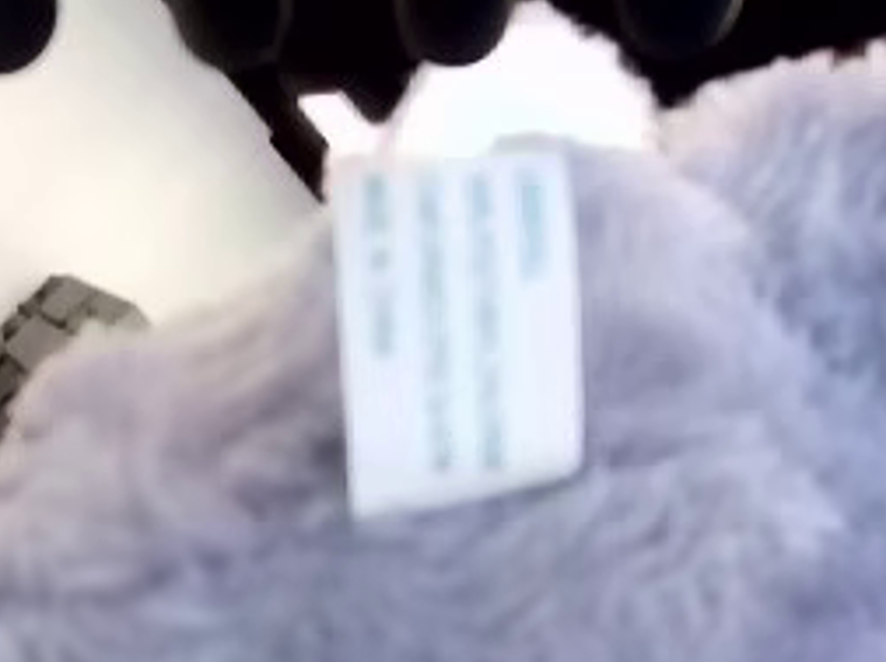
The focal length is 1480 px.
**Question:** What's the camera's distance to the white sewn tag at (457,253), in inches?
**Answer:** About 4.2 in.

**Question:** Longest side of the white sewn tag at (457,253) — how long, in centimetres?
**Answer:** About 2.5 cm.

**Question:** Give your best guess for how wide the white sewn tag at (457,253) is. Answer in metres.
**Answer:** About 0.018 m.

